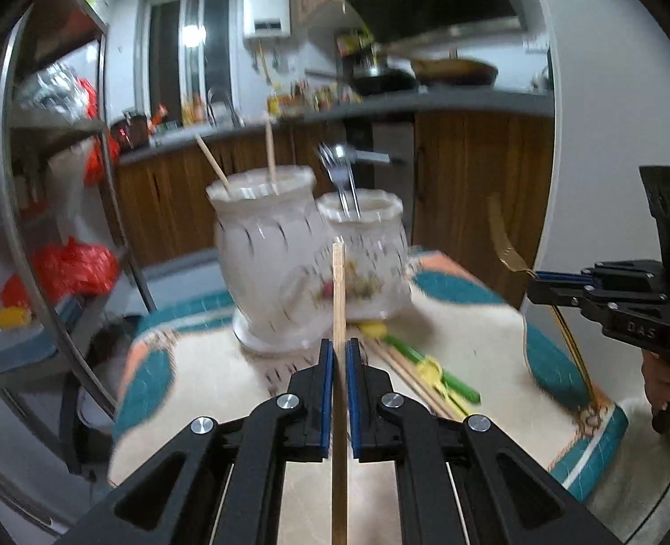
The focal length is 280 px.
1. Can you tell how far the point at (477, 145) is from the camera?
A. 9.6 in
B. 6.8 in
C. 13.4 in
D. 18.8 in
D. 18.8 in
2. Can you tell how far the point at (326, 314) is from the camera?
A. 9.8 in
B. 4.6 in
A. 9.8 in
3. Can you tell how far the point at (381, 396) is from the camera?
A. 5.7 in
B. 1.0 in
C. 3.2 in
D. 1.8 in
C. 3.2 in
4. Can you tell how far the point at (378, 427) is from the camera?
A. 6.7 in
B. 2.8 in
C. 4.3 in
B. 2.8 in
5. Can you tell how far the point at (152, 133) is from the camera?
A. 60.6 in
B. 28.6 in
A. 60.6 in
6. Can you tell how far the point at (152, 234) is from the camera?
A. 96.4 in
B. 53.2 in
B. 53.2 in
